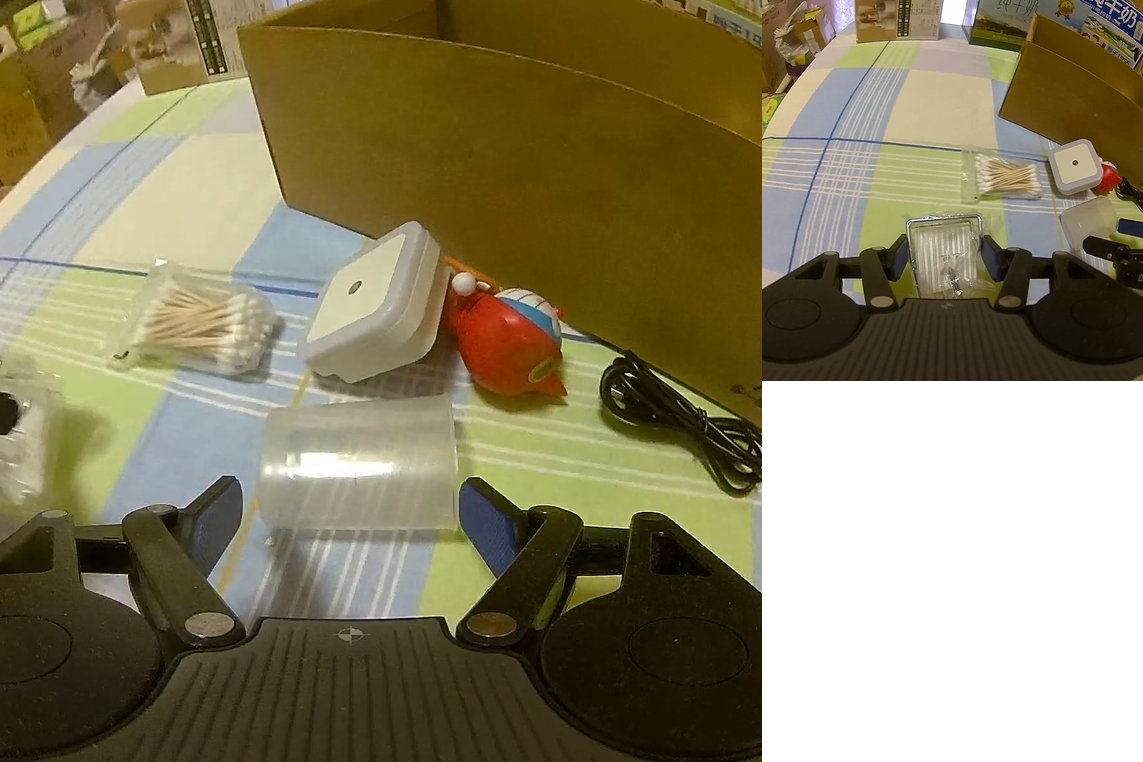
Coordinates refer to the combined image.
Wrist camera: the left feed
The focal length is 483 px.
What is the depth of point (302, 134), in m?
0.24
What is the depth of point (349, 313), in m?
0.20
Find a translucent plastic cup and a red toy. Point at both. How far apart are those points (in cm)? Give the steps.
Translucent plastic cup: pixel (361, 459), depth ≈ 16.1 cm
Red toy: pixel (513, 337), depth ≈ 18.0 cm
Offset across the image ≈ 7.3 cm
Depth offset = 18.0 - 16.1 = 1.9 cm
Straight-line distance = sqrt(offset across the image^2 + depth offset^2) = sqrt(7.3^2 + 1.9^2) = 7.5 cm
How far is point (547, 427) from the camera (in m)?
0.20
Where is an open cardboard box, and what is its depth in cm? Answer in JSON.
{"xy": [544, 183], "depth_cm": 17.2}
